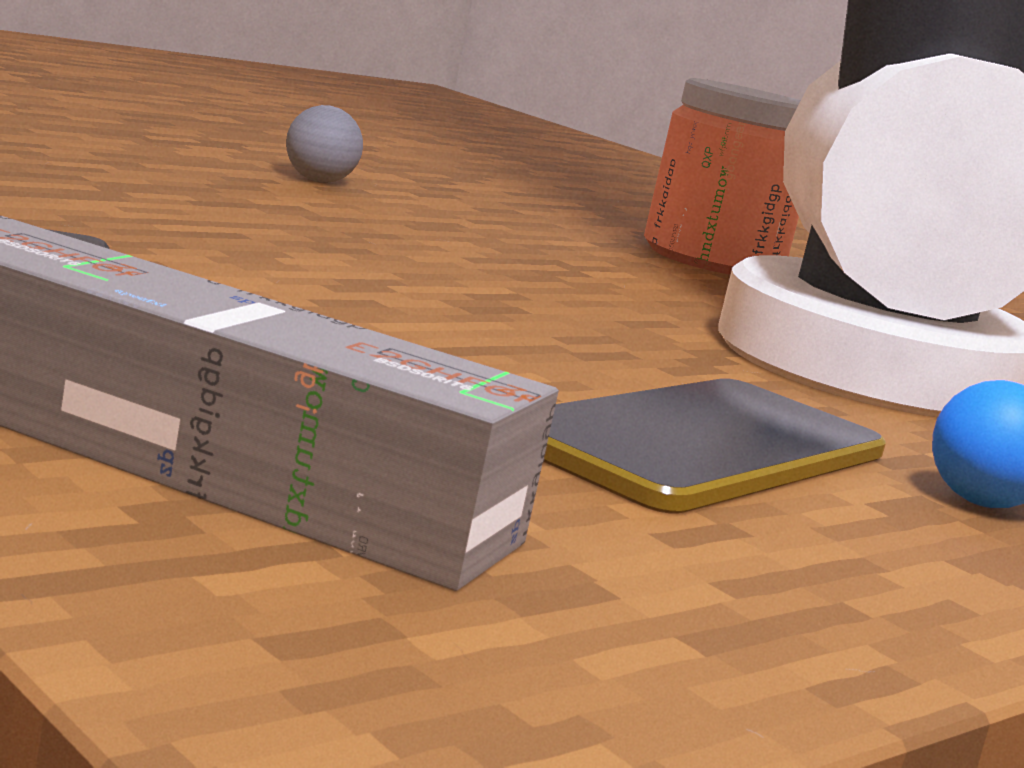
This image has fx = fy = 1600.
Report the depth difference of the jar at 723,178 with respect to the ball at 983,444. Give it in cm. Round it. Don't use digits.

thirty-four centimetres

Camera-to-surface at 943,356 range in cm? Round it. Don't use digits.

sixty-four centimetres

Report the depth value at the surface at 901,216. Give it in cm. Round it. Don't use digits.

sixty-four centimetres

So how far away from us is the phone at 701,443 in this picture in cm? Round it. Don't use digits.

fifty-two centimetres

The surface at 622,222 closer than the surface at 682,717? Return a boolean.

false

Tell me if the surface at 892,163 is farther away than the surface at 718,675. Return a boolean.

true

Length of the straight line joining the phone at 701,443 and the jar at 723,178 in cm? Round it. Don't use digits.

thirty-seven centimetres

